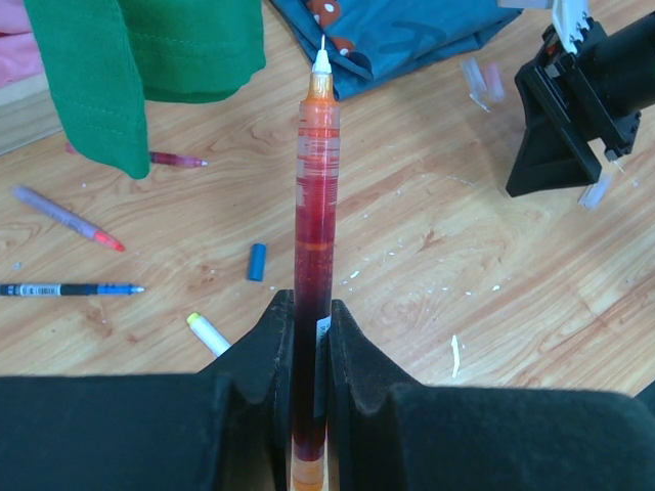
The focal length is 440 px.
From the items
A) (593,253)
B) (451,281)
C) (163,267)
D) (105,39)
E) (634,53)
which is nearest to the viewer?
(105,39)

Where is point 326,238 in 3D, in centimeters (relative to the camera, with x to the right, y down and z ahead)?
(0.0, -0.2, 10.5)

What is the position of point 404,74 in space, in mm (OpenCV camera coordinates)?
(76, -170, 442)

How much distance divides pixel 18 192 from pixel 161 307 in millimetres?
152

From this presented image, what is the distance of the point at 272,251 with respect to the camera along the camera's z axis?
374 mm

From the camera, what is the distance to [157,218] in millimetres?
369

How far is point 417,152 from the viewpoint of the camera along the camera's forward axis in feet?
1.371

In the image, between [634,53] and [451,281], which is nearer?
[634,53]

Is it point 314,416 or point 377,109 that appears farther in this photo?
point 377,109

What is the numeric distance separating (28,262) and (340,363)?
0.355 m

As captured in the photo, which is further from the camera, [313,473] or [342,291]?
[342,291]

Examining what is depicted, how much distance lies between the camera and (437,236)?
1.300ft

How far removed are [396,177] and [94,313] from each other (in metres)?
0.281

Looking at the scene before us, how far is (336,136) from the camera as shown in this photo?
100 millimetres

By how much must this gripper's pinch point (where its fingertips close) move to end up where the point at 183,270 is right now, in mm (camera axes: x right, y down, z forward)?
(-113, 1, 210)

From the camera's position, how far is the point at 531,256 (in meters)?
0.402

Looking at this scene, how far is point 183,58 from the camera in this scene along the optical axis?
165 millimetres

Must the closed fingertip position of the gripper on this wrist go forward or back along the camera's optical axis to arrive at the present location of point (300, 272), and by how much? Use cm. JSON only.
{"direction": "back", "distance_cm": 4.1}

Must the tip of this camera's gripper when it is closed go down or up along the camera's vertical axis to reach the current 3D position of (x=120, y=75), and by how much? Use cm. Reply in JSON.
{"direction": "up", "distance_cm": 6.6}

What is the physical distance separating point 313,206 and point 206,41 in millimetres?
104

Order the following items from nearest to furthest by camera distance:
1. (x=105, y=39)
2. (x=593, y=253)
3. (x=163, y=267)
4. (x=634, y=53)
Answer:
(x=105, y=39)
(x=634, y=53)
(x=163, y=267)
(x=593, y=253)

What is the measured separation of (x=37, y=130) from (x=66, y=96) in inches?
11.72

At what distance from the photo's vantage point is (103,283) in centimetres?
34.5

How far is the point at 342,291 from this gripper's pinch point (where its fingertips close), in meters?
0.223

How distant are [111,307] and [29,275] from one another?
71 millimetres

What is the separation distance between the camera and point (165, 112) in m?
0.398

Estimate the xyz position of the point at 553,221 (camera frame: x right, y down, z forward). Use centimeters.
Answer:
(21.0, -2.2, 41.5)
